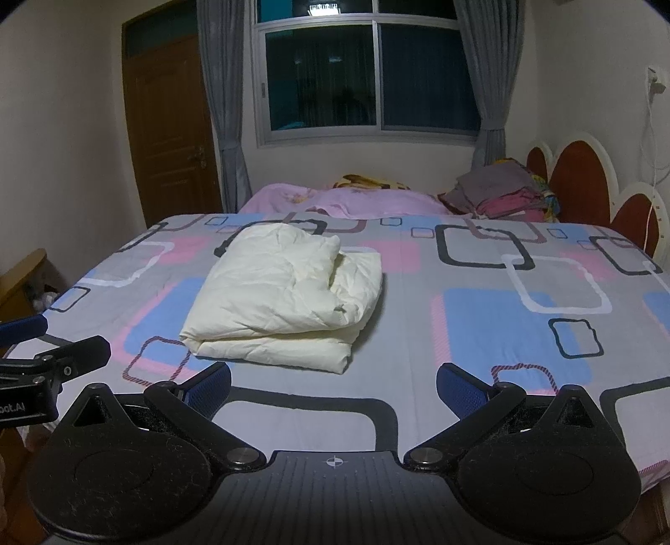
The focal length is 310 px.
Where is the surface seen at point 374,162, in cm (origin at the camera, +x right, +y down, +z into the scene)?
(25.0, -89.6, 206.9)

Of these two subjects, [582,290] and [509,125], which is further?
[509,125]

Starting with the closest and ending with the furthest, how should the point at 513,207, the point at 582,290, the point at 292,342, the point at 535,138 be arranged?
the point at 292,342 < the point at 582,290 < the point at 513,207 < the point at 535,138

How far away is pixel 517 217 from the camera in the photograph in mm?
1440

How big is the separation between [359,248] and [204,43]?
6.666 ft

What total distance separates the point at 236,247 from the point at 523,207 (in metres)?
1.519

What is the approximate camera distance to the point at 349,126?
198.8 centimetres

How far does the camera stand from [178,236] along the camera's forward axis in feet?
2.798

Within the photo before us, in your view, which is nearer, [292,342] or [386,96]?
[292,342]

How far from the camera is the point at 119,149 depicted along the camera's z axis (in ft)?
6.580

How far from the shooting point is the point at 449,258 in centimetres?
69.9

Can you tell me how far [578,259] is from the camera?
671mm

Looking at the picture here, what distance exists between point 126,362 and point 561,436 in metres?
0.584

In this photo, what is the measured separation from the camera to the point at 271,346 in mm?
451

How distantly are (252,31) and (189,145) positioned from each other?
1004 millimetres

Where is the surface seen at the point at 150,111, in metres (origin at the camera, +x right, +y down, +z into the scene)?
(-1.511, -1.443, 1.901)

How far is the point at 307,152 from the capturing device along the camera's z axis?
2072 millimetres
